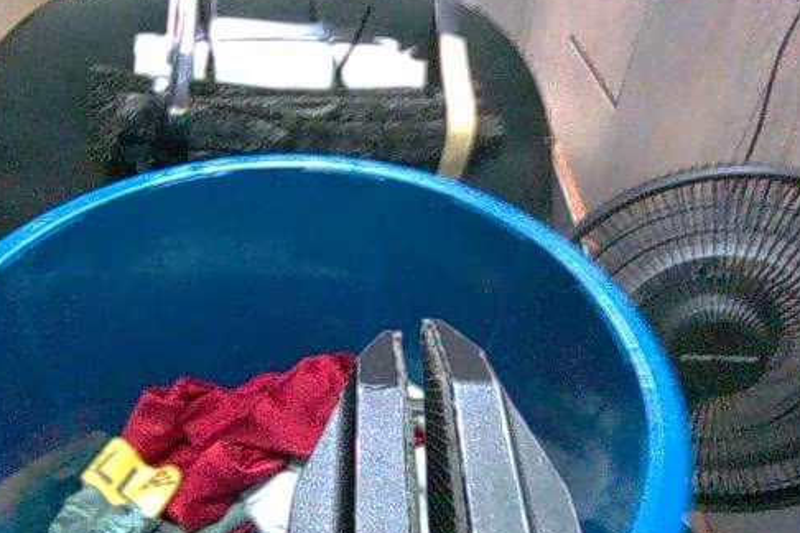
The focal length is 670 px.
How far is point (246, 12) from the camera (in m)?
0.444
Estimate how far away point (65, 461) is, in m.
0.370
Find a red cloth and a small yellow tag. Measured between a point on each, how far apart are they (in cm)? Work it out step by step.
Red cloth: at (229, 440), depth ≈ 40.0 cm
Small yellow tag: at (119, 472), depth ≈ 38.5 cm
Offset in the image plane ≈ 6.4 cm
Depth offset = 40.0 - 38.5 = 1.5 cm
Total distance = √(offset in the image plane² + depth offset²) = √(6.4² + 1.5²) = 6.6 cm
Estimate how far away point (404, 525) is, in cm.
7.2
